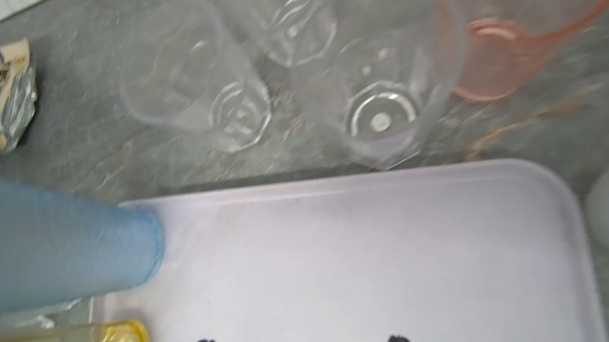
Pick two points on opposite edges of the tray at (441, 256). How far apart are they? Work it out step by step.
True size ~ 38.9 cm
Edges: (92, 304), (599, 304)
Size in pixels = 599 - 92 = 507 px
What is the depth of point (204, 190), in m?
0.273
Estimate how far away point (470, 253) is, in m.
0.188
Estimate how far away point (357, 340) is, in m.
0.202
